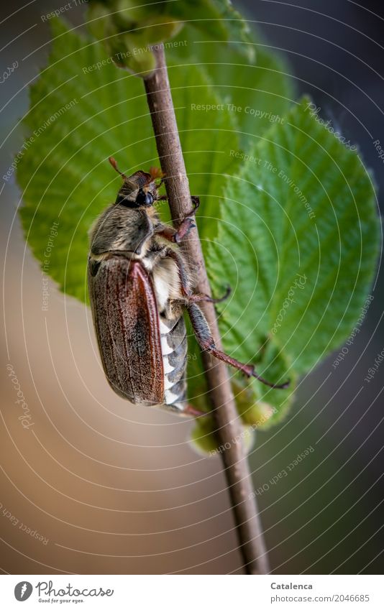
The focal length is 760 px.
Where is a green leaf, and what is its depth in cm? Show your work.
Pixel: (295, 250)
Edges: (271, 420), (312, 105)
Size in the image = √((312 - 271)² + (420 - 105)²) = 318 px
True size ≈ 3.3 cm
Depth = focal length · true size / size in the image = 760 · 3.3 / 318 = 7.9 cm
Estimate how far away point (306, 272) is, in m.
0.081
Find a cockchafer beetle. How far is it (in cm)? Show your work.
Pixel: (146, 297)
Edges: (111, 157), (167, 407)
Size in the image = √((167 - 111)² + (407 - 157)²) = 256 px
True size ≈ 3.0 cm
Depth = focal length · true size / size in the image = 760 · 3.0 / 256 = 8.9 cm
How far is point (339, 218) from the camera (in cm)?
7.9
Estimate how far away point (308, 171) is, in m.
0.079
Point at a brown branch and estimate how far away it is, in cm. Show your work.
Pixel: (212, 368)
Edges: (154, 52), (259, 572)
Size in the image = √((259 - 154)² + (572 - 52)²) = 530 px
True size ≈ 5.3 cm
Depth = focal length · true size / size in the image = 760 · 5.3 / 530 = 7.6 cm
